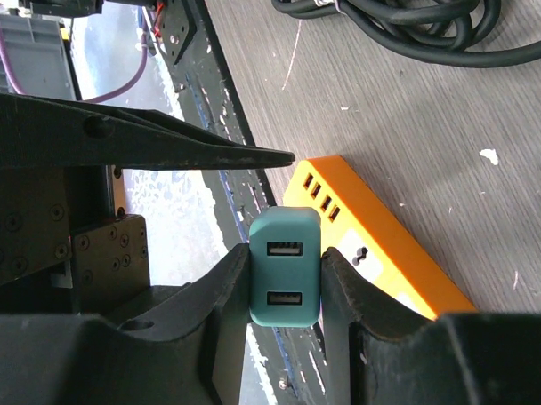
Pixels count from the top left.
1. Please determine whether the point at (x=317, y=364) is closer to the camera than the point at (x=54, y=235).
Nope
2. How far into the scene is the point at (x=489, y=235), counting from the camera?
~0.195 m
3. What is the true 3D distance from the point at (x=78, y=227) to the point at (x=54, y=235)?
~0.022 m
